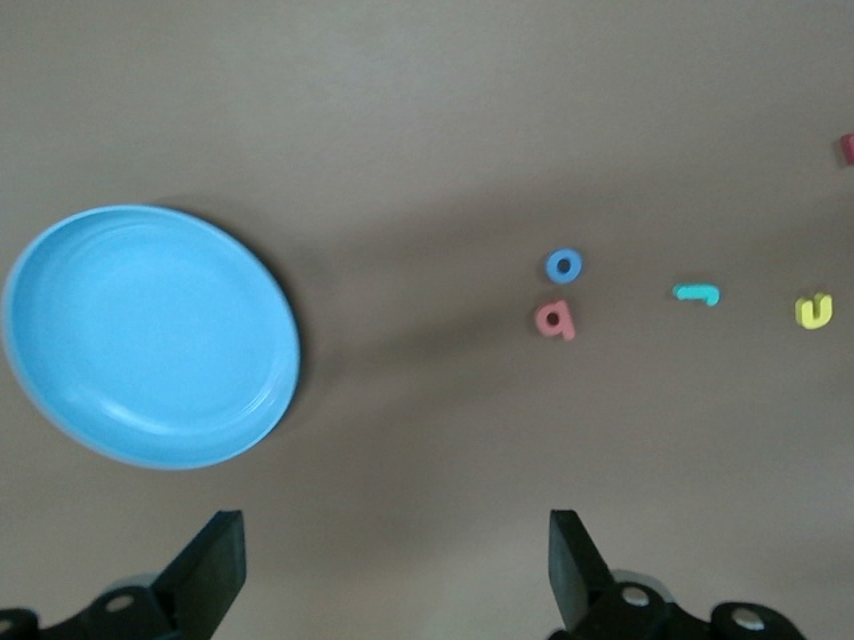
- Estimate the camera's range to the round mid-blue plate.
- Roughly 38cm from the viewpoint.
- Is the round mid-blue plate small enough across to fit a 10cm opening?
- nope
